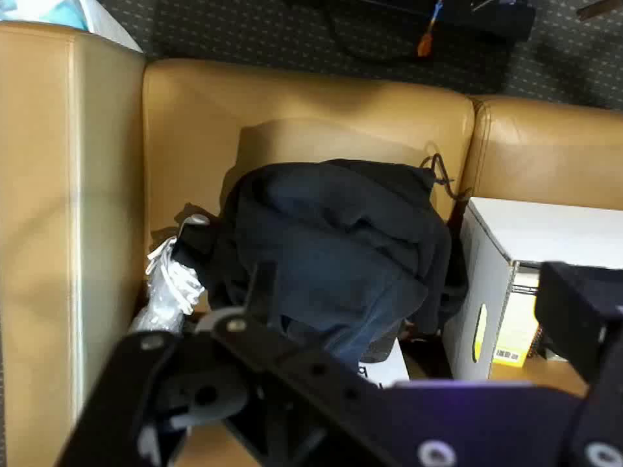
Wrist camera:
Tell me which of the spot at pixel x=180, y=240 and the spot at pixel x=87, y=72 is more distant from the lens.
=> the spot at pixel x=180, y=240
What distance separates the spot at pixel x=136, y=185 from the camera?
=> approx. 0.796 meters
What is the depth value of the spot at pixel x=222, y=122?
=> approx. 0.805 meters
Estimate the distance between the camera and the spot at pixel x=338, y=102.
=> approx. 0.807 meters
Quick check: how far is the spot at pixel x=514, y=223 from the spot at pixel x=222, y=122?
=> approx. 0.508 meters
